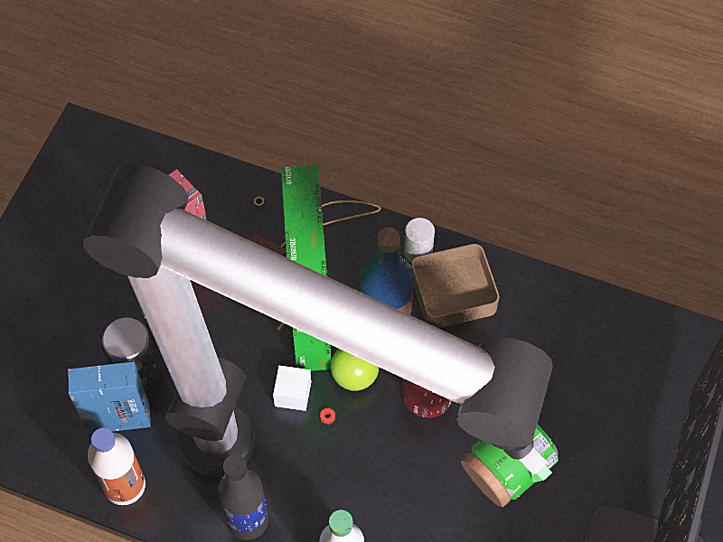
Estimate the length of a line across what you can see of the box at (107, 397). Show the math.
Real span ≈ 10.3 cm
Endpoints: (73, 402), (145, 393)
Apparent span = √((145 - 73)² + (402 - 393)²) = 73 px
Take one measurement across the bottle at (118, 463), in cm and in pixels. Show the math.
Real span ≈ 5.9 cm
Endpoints: (95, 475), (135, 456)
Apparent span = √((135 - 95)² + (475 - 456)²) = 44 px
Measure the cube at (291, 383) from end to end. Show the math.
Real span ≈ 6.0 cm
Endpoints: (289, 407), (294, 368)
Apparent span = √((294 - 289)² + (407 - 368)²) = 39 px
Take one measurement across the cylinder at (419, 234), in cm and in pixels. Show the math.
Real span ≈ 6.1 cm
Endpoints: (418, 256), (420, 217)
Apparent span = √((420 - 418)² + (256 - 217)²) = 39 px
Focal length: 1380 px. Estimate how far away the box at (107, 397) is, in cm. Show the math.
Distance from the camera = focal length · real span / apparent span = 1380 · 10.3 / 73 = 194.7 cm
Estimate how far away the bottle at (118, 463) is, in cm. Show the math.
Distance from the camera = focal length · real span / apparent span = 1380 · 5.9 / 44 = 185.0 cm
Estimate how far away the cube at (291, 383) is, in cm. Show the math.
Distance from the camera = focal length · real span / apparent span = 1380 · 6.0 / 39 = 212.3 cm
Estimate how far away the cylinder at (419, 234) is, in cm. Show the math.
Distance from the camera = focal length · real span / apparent span = 1380 · 6.1 / 39 = 215.8 cm
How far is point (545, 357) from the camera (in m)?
1.495
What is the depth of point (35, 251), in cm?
218.9
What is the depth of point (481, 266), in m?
2.175
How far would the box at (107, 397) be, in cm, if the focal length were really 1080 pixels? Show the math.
Distance from the camera = focal length · real span / apparent span = 1080 · 10.3 / 73 = 152.4 cm
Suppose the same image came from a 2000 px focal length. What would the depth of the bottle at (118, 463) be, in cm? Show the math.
Distance from the camera = focal length · real span / apparent span = 2000 · 5.9 / 44 = 268.2 cm
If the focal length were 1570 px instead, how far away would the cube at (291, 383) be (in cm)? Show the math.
Distance from the camera = focal length · real span / apparent span = 1570 · 6.0 / 39 = 241.5 cm
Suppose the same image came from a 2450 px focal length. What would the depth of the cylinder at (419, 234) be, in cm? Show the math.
Distance from the camera = focal length · real span / apparent span = 2450 · 6.1 / 39 = 383.2 cm
